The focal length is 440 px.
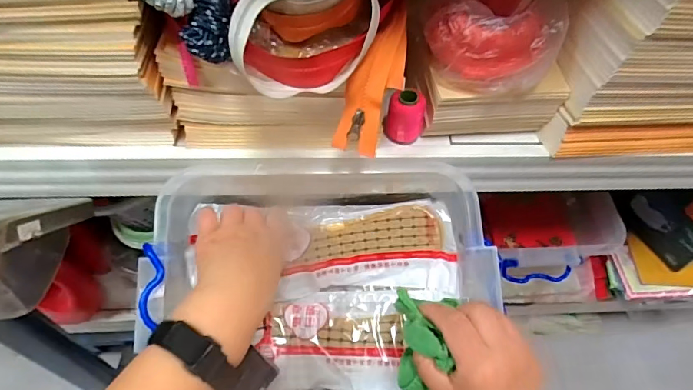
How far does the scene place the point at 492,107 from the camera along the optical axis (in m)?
0.41

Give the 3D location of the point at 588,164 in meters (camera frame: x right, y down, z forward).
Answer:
(0.355, -0.045, 0.644)

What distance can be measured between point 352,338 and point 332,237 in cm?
11.1

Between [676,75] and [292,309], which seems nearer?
[676,75]

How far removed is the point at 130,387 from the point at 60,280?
504 mm

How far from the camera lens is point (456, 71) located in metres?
0.39

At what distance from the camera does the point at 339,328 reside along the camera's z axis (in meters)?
0.48

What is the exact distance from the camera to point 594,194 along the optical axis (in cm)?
65.1

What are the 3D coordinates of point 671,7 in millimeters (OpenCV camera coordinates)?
(230, -133, 311)

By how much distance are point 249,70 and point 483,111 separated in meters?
0.22

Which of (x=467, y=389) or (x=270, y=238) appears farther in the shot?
(x=270, y=238)

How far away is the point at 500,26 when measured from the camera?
14.27 inches

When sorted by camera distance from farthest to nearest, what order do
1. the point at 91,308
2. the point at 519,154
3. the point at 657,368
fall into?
the point at 657,368, the point at 91,308, the point at 519,154

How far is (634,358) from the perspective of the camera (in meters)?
0.99

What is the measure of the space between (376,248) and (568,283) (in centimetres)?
43.8

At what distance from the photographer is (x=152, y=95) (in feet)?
1.21

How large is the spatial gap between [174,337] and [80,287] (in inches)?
20.60

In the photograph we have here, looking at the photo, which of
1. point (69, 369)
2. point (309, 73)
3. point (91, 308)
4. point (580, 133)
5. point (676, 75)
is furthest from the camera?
point (91, 308)

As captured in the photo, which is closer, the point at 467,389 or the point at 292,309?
the point at 467,389

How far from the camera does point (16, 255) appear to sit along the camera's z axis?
33.5 cm

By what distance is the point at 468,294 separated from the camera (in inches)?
16.88

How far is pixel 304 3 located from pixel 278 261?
22.8cm

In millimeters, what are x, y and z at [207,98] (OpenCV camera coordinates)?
(-123, -85, 388)
